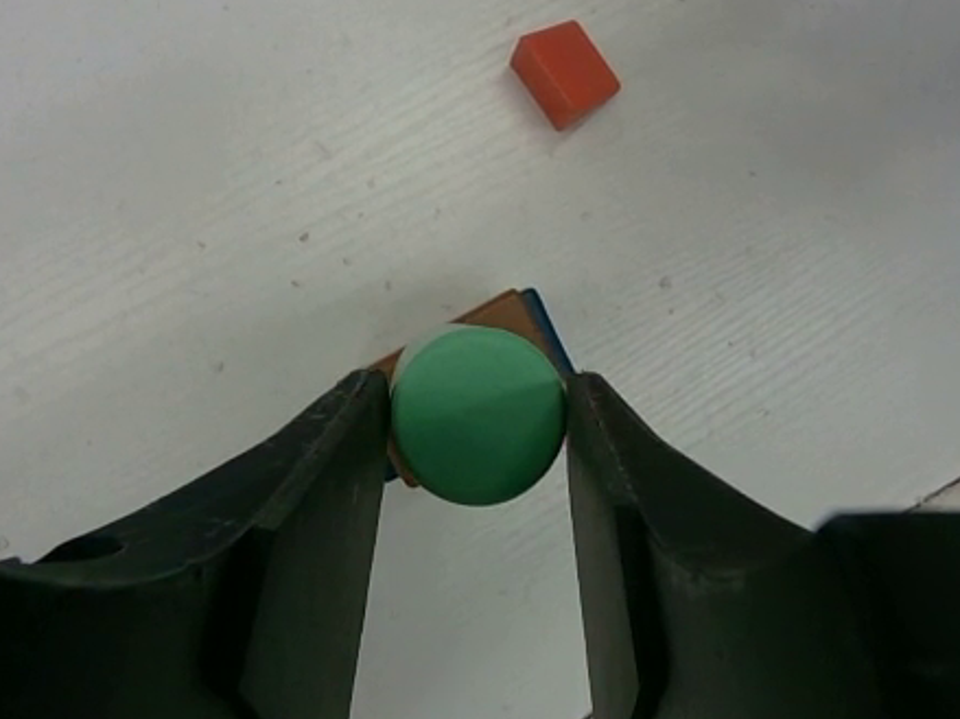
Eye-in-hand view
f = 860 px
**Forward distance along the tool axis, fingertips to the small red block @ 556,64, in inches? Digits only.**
6.0

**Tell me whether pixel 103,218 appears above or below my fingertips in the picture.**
above

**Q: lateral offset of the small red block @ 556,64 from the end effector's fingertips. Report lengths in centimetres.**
2.2 to the right

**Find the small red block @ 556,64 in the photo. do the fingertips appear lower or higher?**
lower

